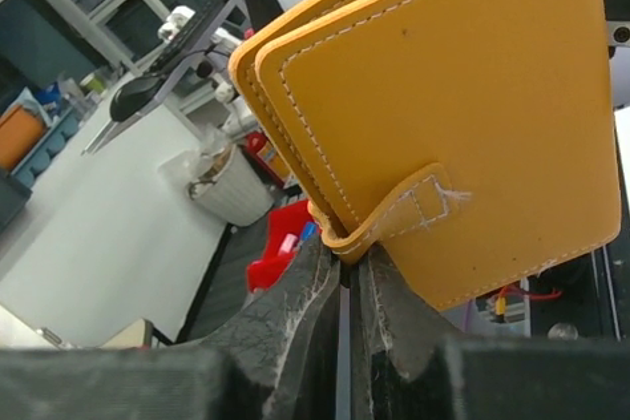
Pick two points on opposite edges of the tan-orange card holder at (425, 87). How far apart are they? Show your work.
True size ≈ 7.1 cm
Edges: (304, 190), (605, 40)
Size in pixels = √((605 - 304)² + (190 - 40)²) = 336 px
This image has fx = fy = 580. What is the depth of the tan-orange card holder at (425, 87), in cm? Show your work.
Distance = focal length · true size / size in pixels = 580 · 7.1 / 336 = 12.3 cm
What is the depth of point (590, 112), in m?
0.12
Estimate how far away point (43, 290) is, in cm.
221.0
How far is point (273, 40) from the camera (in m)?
0.11
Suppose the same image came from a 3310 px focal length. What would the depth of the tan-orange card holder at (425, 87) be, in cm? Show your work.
Distance = focal length · true size / size in pixels = 3310 · 7.1 / 336 = 69.9 cm
